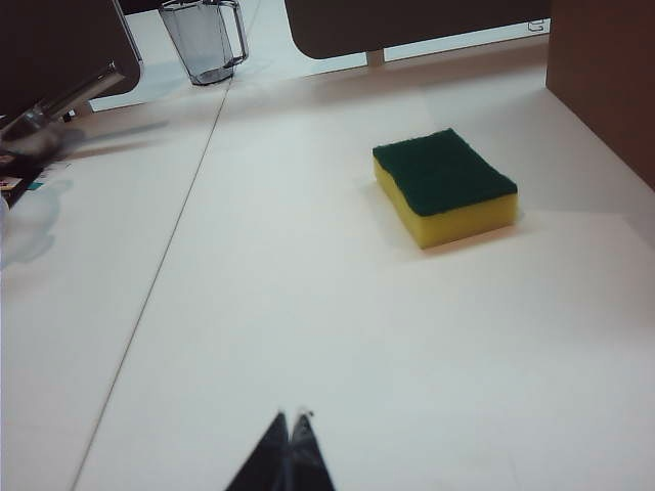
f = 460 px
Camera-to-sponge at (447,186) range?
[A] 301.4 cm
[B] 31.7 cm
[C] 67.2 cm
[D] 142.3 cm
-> B
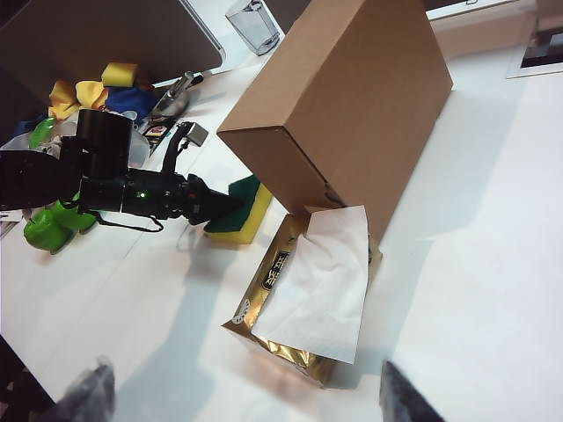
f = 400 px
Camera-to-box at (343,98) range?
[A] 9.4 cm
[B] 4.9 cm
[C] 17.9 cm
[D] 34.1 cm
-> D
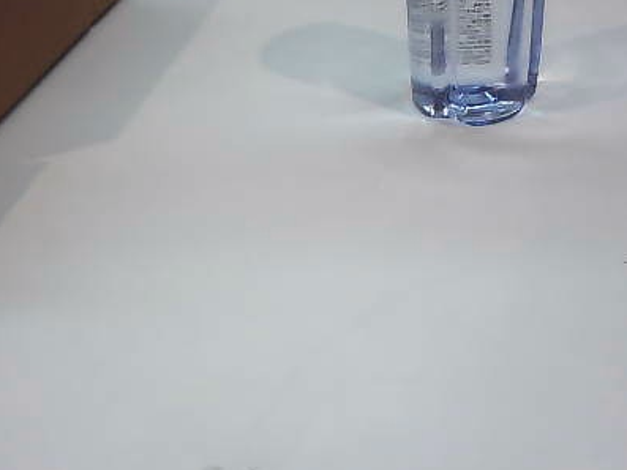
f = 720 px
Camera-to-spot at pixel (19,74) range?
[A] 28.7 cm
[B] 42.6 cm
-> B
